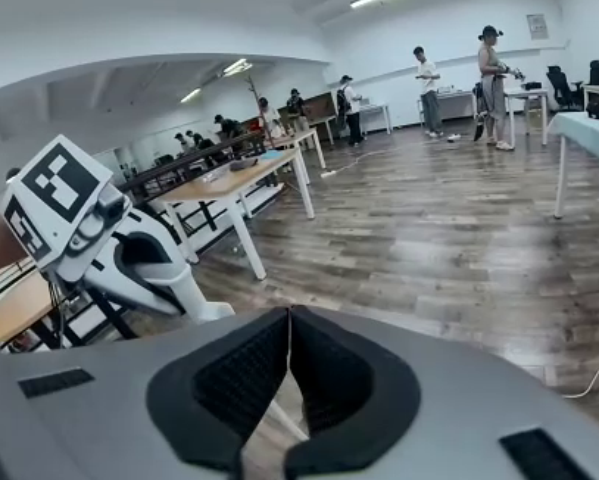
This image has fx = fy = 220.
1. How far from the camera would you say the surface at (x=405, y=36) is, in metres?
3.46 m
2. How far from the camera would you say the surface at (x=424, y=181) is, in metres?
2.26 m
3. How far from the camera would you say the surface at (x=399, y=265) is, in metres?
1.41 m
